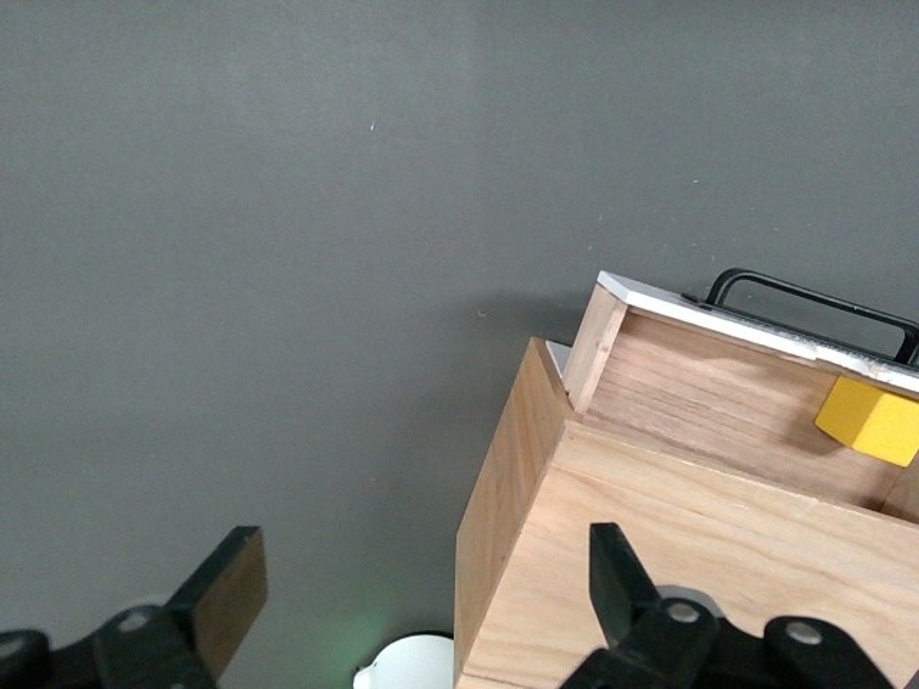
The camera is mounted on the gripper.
To center the handle at 728,279 on the gripper's axis, what sideways and vertical motion is required?
Shift 199 mm to the right and 93 mm up.
Please report the distance between the fingertips and the yellow block at 869,419.
It measures 392 mm.
